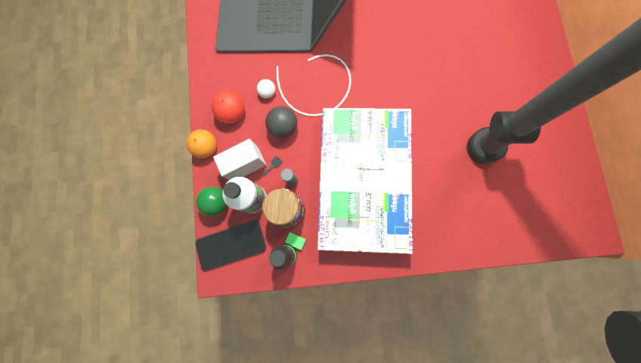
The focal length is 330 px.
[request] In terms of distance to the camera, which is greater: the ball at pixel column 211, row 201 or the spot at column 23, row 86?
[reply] the spot at column 23, row 86
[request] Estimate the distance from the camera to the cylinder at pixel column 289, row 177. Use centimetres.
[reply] about 68.6 centimetres
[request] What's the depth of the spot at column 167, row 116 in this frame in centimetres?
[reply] about 168.5 centimetres
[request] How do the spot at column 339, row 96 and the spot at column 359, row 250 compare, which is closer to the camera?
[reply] the spot at column 359, row 250
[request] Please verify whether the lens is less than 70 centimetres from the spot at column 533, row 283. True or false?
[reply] false
